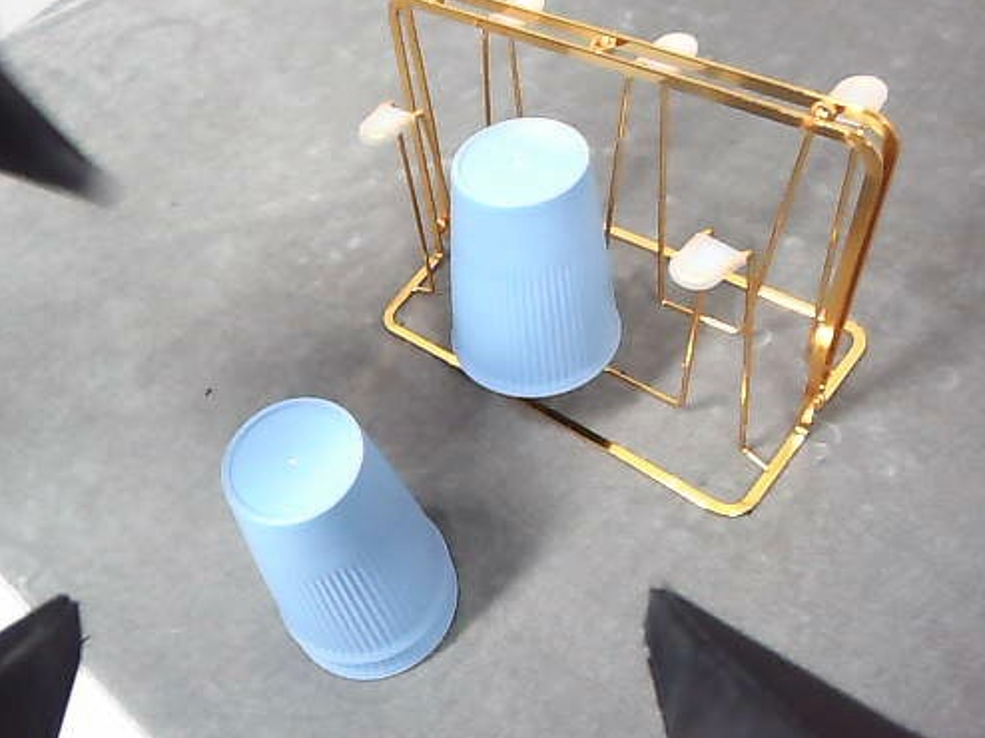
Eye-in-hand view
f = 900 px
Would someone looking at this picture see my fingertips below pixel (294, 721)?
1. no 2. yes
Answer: 1.
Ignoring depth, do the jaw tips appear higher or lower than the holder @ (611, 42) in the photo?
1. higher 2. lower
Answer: 2.
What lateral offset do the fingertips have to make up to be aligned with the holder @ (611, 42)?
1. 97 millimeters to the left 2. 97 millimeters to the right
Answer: 2.
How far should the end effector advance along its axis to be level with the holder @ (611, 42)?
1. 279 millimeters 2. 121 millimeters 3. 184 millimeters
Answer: 1.
